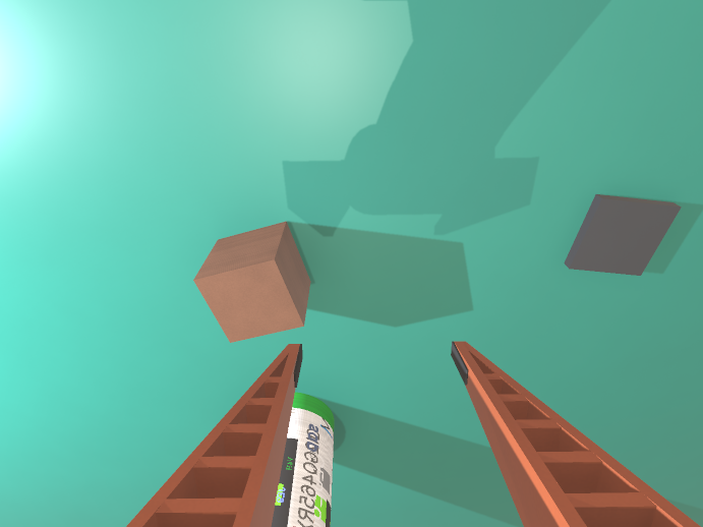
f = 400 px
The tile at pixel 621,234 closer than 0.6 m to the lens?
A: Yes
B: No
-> A: Yes
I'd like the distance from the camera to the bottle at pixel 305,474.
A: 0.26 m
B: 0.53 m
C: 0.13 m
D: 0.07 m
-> A: 0.26 m
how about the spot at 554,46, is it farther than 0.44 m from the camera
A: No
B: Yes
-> A: No
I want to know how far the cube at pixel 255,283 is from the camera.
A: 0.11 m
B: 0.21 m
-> B: 0.21 m
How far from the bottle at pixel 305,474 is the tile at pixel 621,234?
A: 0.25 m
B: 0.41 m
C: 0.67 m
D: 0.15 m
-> A: 0.25 m
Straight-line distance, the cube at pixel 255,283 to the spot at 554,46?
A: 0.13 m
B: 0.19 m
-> B: 0.19 m
